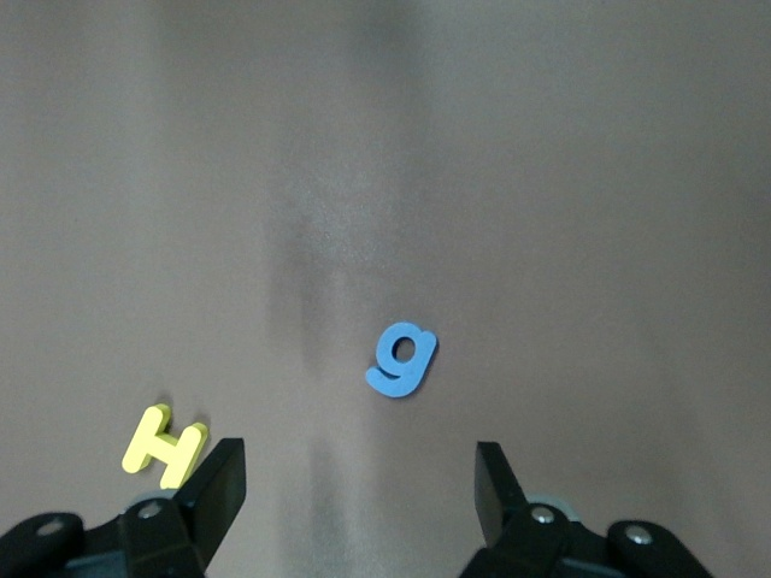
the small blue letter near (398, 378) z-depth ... 20 cm.
